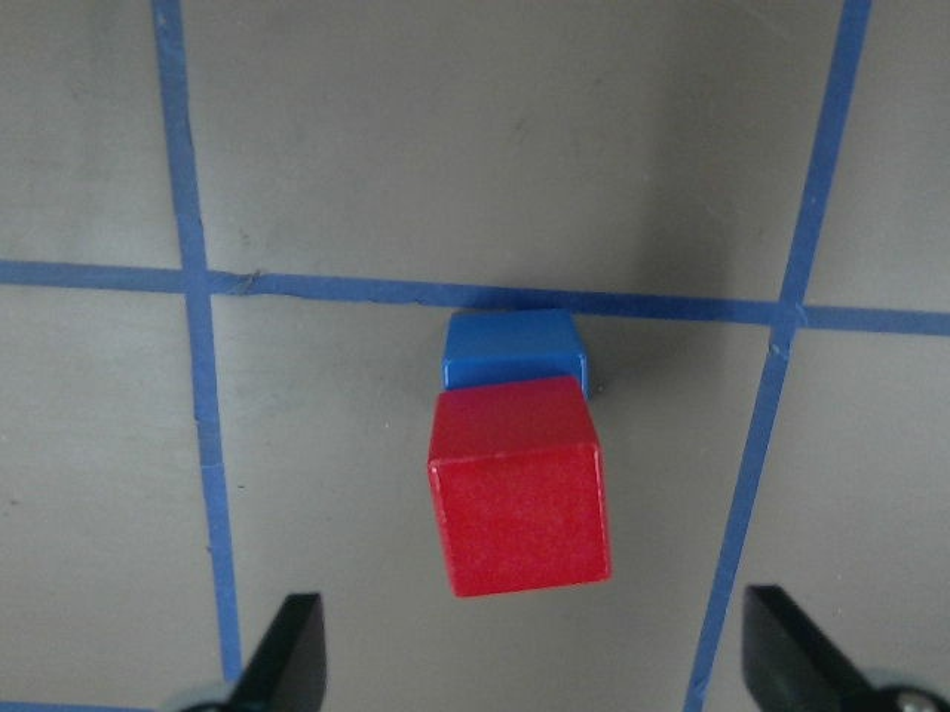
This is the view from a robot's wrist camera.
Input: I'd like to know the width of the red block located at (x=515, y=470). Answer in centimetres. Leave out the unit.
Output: 4.8
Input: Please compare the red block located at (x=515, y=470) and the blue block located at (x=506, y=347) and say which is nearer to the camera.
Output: red block
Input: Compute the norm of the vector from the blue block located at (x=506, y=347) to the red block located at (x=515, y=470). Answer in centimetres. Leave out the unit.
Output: 5.5
